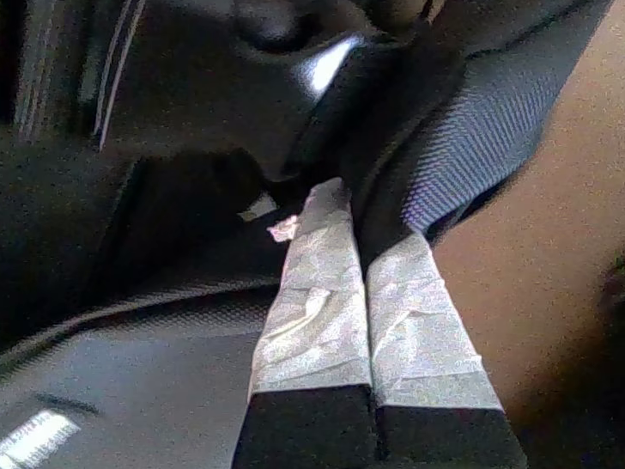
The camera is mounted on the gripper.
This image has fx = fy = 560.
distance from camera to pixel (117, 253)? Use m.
0.221 metres
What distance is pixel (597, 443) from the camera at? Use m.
0.388 metres
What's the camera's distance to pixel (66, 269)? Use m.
0.218 metres
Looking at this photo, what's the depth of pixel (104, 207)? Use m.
0.213 metres
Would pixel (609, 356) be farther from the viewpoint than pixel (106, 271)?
yes
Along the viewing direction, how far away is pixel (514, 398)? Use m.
0.404 metres
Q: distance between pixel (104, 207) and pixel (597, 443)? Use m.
0.362 metres
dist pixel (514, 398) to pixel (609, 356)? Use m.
0.075 metres
